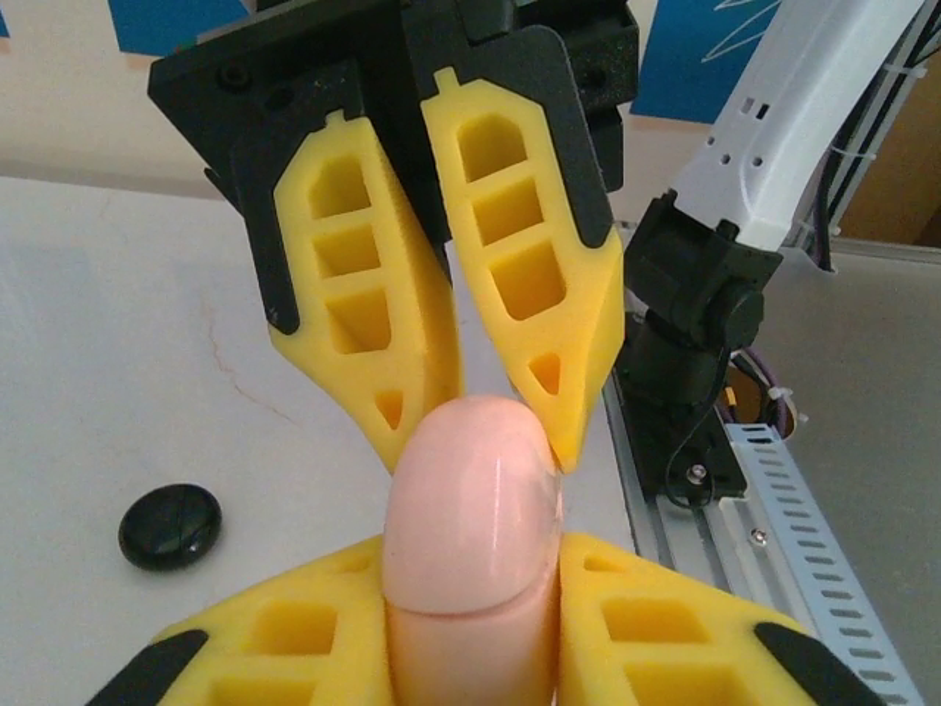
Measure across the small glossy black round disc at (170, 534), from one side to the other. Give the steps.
Real size ≈ 4.5 cm
Opposite edges: (170, 486), (170, 569)
Apparent size = 569 − 486 = 83 px
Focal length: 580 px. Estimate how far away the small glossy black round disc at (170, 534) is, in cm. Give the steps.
Distance from the camera = focal length × real size ÷ apparent size = 580 × 4.5 ÷ 83 = 31.4 cm
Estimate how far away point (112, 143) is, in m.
0.651
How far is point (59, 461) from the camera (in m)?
0.345
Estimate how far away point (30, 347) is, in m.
0.418
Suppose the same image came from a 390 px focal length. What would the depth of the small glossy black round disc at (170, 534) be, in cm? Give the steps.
Distance from the camera = focal length × real size ÷ apparent size = 390 × 4.5 ÷ 83 = 21.1 cm
